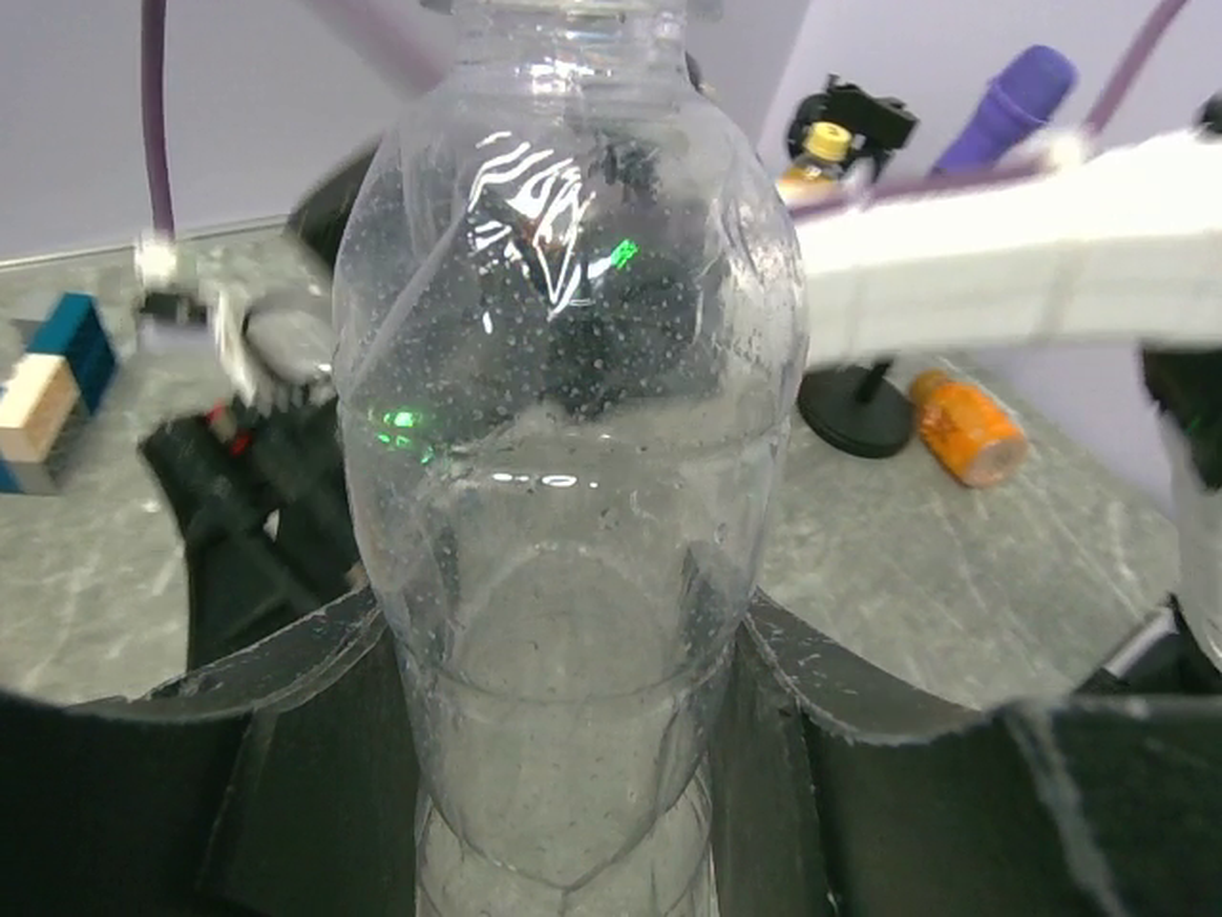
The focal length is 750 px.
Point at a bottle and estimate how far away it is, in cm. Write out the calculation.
Position in the image: (974, 438)
Opposite edges: (915, 379), (1011, 475)
Apparent span = √((1011 - 915)² + (475 - 379)²) = 136 px
Real span ≈ 12.4 cm
Depth = focal length × real span / apparent span = 750 × 12.4 / 136 = 68.4 cm
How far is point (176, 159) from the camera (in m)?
0.630
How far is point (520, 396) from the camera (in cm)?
7.0
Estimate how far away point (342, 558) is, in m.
0.288
